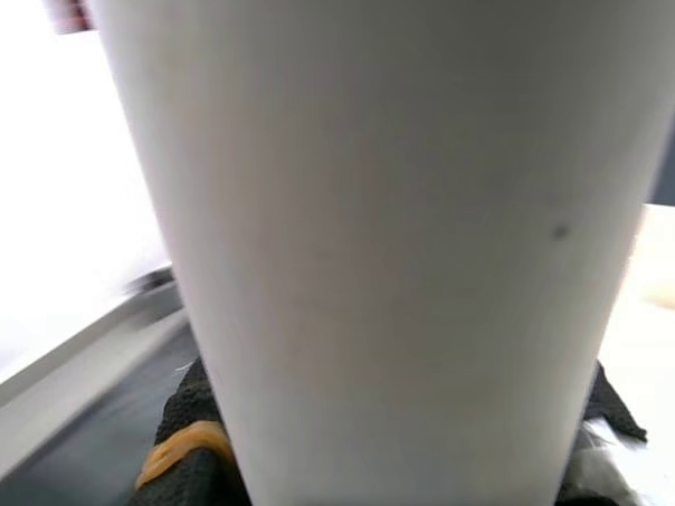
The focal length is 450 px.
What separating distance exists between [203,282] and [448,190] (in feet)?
0.089

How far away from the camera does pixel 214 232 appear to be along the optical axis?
0.148 feet

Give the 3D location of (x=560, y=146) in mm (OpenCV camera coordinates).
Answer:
(18, -9, 37)

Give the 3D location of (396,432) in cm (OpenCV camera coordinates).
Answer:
(0.6, 1.9, 4.9)

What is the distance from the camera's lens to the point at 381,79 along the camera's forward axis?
0.035m

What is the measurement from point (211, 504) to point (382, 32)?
0.063 m

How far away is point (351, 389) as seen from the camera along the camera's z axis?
5.1cm

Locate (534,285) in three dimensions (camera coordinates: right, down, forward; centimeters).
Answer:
(1.9, 0.3, 4.3)

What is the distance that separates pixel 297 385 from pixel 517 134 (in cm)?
3.6

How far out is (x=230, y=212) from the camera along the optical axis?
44 millimetres

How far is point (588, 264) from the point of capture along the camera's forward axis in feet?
0.142

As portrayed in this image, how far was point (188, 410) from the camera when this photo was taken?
0.067 meters

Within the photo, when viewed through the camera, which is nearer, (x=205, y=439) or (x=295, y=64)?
(x=295, y=64)

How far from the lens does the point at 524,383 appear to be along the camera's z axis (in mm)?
47

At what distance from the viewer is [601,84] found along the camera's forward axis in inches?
1.39

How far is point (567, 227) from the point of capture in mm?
40

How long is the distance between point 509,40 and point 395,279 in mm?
22

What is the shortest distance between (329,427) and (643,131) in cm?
4.3
